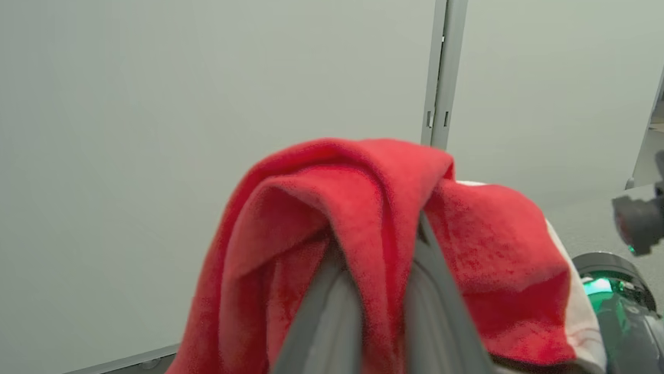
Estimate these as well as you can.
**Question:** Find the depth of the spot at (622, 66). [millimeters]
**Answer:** 1025

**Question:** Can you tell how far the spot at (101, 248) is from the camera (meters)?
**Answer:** 0.616

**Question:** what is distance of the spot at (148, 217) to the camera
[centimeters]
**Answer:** 62.8

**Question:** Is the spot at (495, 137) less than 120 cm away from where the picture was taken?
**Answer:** Yes

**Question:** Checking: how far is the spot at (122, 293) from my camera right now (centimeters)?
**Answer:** 65.3

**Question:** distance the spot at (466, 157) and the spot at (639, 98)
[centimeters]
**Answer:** 76.3

